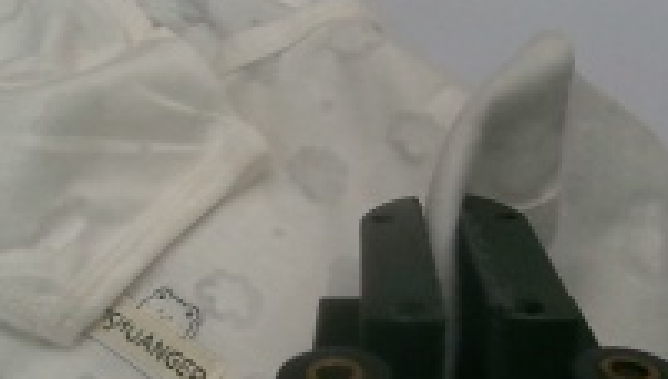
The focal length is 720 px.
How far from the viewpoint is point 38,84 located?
19.7 cm

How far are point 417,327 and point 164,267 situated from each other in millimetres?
128

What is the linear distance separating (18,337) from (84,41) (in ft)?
0.30

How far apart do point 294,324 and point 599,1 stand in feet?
0.48

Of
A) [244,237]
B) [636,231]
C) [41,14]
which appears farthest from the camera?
[41,14]

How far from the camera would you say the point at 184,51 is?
207mm

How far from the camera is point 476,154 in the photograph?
12.1 cm

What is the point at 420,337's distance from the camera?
77 millimetres

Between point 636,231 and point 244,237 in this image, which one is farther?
point 244,237

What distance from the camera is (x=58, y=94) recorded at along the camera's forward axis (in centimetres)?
19.3

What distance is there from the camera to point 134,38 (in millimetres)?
236

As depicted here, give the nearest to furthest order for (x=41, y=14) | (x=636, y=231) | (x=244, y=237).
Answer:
(x=636, y=231) < (x=244, y=237) < (x=41, y=14)

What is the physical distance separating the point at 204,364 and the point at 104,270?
38 millimetres

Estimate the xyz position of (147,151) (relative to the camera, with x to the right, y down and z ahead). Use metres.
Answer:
(-0.051, -0.010, 0.202)

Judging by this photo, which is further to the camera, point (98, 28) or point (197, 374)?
point (98, 28)

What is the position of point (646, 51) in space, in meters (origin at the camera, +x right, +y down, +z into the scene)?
(0.097, -0.043, 0.220)

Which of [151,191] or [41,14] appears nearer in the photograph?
[151,191]

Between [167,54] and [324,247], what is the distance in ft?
0.23

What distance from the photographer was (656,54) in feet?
0.72

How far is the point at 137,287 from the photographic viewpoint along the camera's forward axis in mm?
190

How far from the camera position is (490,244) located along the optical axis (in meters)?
0.09

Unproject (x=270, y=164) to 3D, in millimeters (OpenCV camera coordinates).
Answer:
(-18, -7, 205)
